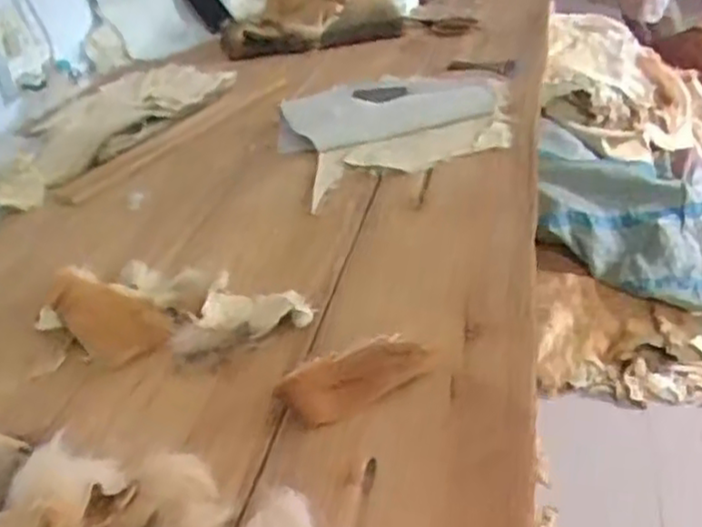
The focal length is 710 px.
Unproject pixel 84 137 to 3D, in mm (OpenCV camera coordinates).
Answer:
(-425, -201, 1134)

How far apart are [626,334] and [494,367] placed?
110.2 centimetres

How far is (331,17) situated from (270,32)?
0.155 metres

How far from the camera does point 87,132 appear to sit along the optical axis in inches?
44.99

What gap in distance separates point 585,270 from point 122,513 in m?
1.481

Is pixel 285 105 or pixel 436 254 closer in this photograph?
pixel 436 254

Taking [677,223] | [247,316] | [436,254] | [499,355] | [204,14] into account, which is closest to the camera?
[499,355]

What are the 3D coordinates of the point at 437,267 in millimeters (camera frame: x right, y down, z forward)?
(90, 4, 740)

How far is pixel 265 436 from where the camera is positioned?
1.945ft

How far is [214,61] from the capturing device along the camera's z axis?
1.365 meters

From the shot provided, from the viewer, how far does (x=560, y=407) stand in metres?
1.581

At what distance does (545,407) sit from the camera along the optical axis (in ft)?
5.196

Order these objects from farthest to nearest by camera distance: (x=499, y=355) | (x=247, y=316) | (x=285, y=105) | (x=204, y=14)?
(x=204, y=14) > (x=285, y=105) > (x=247, y=316) > (x=499, y=355)

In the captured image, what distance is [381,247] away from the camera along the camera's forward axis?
77.6 centimetres

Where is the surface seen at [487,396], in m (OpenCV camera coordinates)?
(0.113, 0.110, 0.589)

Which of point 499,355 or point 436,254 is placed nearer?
point 499,355

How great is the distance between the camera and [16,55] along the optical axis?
123.4cm

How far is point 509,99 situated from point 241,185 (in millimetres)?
420

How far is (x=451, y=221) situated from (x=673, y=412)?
1.000 metres

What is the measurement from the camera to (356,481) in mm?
536

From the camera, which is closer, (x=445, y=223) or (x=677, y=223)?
(x=445, y=223)

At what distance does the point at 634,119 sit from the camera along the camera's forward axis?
1787mm
